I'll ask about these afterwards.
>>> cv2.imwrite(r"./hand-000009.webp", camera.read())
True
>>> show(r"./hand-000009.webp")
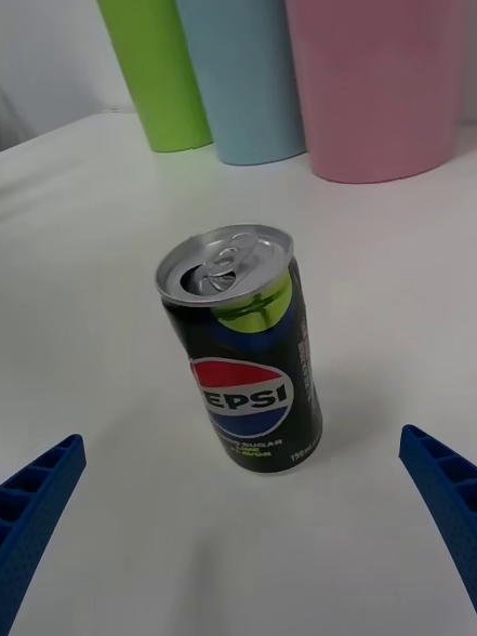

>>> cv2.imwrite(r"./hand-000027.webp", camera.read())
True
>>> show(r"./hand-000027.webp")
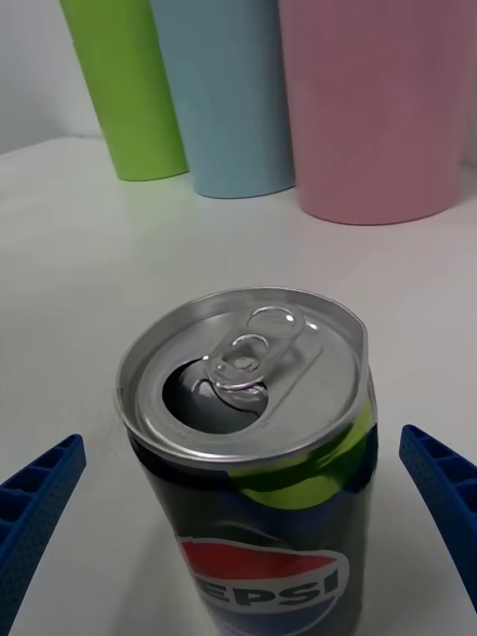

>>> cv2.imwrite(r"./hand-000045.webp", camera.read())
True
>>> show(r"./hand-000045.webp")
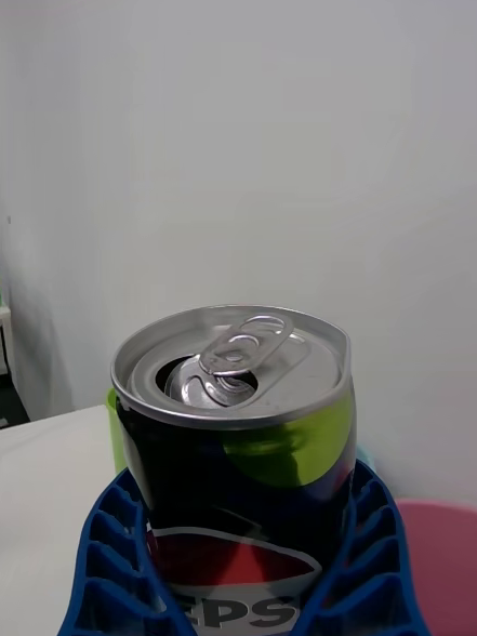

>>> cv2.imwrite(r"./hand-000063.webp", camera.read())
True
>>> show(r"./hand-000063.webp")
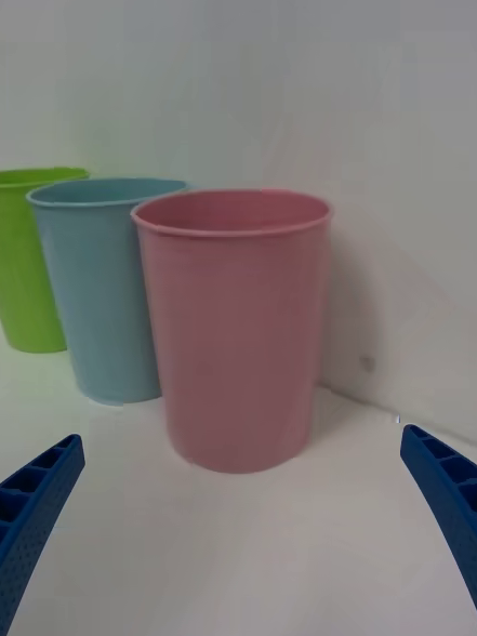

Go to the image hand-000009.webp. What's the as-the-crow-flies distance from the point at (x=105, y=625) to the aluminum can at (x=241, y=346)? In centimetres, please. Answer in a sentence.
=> My estimate is 12 centimeters.
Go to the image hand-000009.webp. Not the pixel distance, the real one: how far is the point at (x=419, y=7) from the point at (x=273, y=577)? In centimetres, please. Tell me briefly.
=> Straight line: 40 centimeters.
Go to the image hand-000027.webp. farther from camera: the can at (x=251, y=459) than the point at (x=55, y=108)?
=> No
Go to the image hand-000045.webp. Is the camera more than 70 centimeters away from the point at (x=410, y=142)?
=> No
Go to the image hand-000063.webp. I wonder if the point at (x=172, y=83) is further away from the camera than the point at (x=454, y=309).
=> Yes
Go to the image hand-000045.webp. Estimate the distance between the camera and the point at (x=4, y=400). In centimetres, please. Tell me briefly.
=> 307 centimeters from the camera.
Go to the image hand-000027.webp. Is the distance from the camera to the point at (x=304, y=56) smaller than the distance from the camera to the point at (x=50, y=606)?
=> No
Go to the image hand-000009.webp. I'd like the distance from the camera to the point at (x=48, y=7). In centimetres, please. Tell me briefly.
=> 99 centimeters or so.
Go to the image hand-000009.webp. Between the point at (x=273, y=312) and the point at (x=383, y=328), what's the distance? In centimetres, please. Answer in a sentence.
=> It comes to 14 centimeters.
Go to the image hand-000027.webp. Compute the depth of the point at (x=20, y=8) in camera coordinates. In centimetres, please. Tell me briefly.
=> Maybe 88 centimeters.
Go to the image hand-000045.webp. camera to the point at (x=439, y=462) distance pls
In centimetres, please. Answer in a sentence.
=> It's about 34 centimeters away.
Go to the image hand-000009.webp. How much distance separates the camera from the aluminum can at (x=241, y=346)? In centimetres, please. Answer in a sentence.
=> The depth is 15 centimeters.
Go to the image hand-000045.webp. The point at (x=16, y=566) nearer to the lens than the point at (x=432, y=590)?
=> No
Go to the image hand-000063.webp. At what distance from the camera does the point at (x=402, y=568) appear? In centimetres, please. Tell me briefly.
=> 30 centimeters or so.
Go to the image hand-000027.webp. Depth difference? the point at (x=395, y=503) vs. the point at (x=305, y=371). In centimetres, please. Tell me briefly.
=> Roughly 8 centimeters farther from the camera.
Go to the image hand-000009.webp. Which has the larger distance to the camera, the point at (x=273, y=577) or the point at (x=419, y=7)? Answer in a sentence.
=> The point at (x=419, y=7) is further.
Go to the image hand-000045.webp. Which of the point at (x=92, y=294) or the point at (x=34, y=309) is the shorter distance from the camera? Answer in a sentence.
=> The point at (x=92, y=294) is in front.
